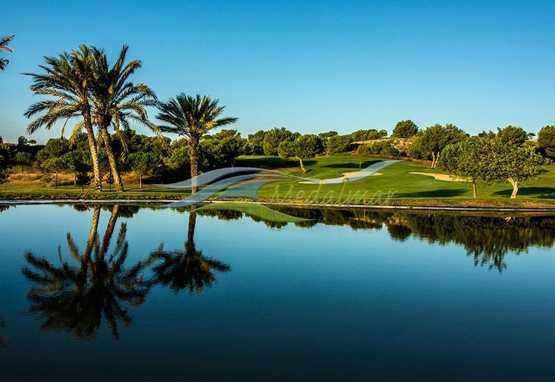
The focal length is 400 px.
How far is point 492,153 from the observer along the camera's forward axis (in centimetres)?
3684

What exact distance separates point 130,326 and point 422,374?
611 centimetres

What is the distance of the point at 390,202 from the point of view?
36.2 m

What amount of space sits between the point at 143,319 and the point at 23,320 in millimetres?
2642

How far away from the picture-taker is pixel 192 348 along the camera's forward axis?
7918mm

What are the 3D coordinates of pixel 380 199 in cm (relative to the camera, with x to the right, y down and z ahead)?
(983, 79, 3831)

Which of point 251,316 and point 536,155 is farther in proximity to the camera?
point 536,155

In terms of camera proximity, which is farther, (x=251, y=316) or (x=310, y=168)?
(x=310, y=168)

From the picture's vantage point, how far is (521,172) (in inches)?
1379

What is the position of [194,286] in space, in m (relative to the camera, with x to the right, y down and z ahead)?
(-2.45, 2.83, 11.87)

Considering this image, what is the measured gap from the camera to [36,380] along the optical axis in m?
6.66

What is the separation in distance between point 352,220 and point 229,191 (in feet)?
70.9

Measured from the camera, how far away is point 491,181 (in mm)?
36844

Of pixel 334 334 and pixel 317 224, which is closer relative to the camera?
pixel 334 334

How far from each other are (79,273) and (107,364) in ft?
21.9

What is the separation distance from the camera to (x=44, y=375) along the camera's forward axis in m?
6.79

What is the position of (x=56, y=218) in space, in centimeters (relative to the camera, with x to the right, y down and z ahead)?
(-1388, 170, 2522)

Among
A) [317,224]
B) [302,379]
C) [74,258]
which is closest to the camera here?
[302,379]

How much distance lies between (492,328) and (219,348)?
629 centimetres

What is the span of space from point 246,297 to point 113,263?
606 centimetres

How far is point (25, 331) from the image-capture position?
335 inches

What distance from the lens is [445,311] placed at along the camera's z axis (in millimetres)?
10359

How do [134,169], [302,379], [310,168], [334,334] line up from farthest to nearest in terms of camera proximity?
[310,168]
[134,169]
[334,334]
[302,379]
